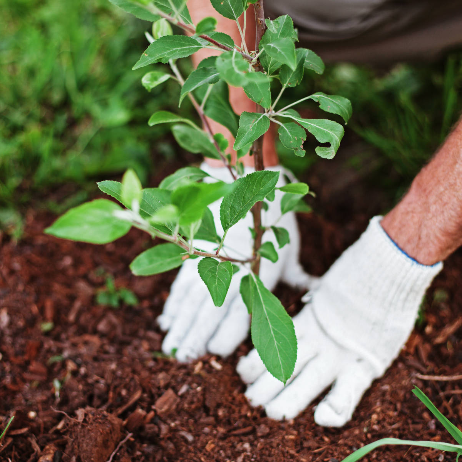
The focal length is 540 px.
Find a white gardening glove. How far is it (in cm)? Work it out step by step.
Position in the image: (346, 330)
Edges: (278, 417), (405, 253)
Size in the image = √((405 − 278)² + (417 − 253)²) = 207 px
Physical size ≈ 20.9 cm
Depth = focal length × physical size / size in the image = 540 × 20.9 / 207 = 54.5 cm
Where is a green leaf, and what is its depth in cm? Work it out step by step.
Position in the image: (270, 328)
Edges: (250, 274), (288, 378)
Size in the image = √((288 − 250)² + (378 − 274)²) = 111 px
Physical size ≈ 8.6 cm
Depth = focal length × physical size / size in the image = 540 × 8.6 / 111 = 41.8 cm
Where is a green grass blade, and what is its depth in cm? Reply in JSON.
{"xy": [444, 420], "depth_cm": 44.5}
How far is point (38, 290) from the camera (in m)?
0.64
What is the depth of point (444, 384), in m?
0.55
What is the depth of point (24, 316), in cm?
60.9
